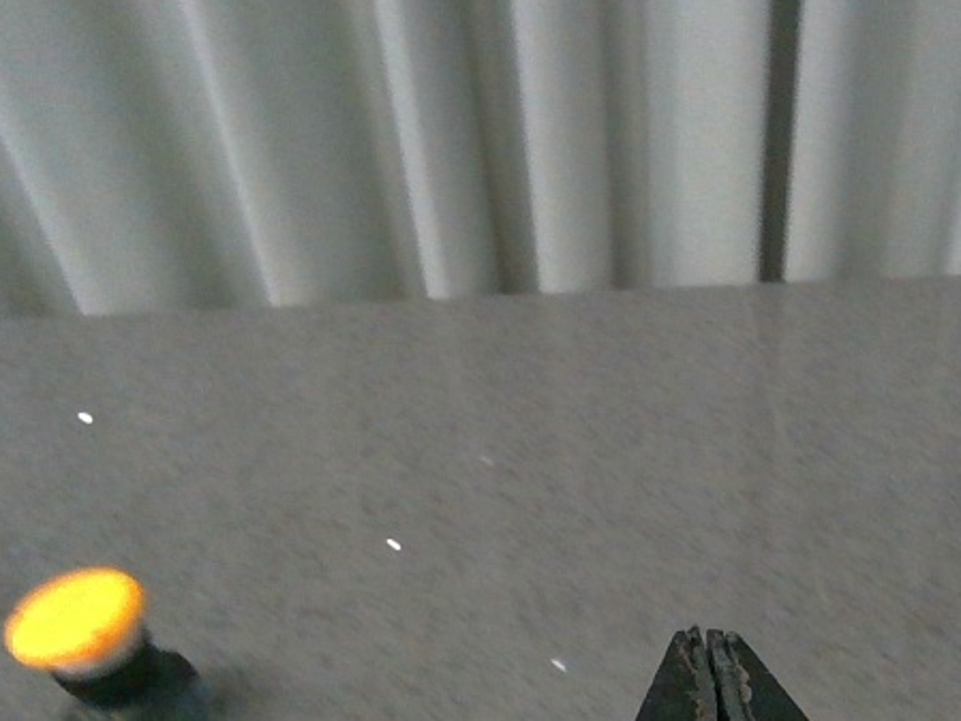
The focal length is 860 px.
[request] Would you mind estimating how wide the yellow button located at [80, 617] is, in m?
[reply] That'd be about 0.040 m.
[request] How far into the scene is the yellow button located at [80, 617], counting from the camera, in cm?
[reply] Depth: 26.8 cm.
